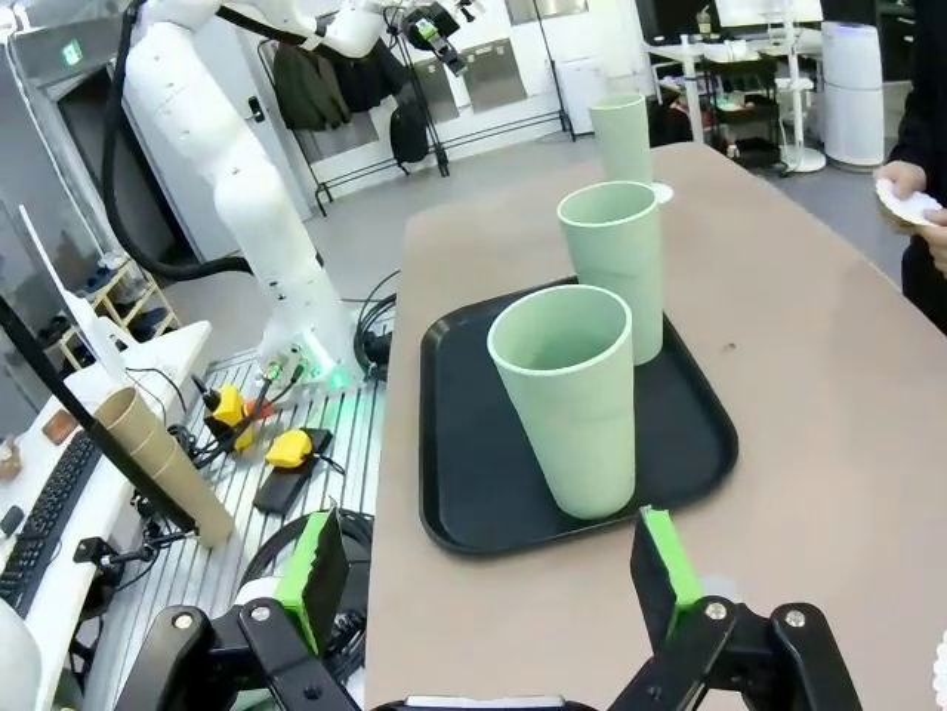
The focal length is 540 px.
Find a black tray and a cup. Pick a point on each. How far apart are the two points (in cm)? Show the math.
Black tray: at (489, 504), depth ≈ 42.9 cm
Cup: at (560, 341), depth ≈ 36.2 cm
Offset across the image ≈ 13.6 cm
Depth offset = 42.9 - 36.2 = 6.7 cm
Distance = sqrt(offset across the image^2 + depth offset^2) = sqrt(13.6^2 + 6.7^2) = 15.2 cm
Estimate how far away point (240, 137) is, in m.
0.676
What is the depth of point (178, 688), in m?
0.071
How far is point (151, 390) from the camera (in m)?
0.945
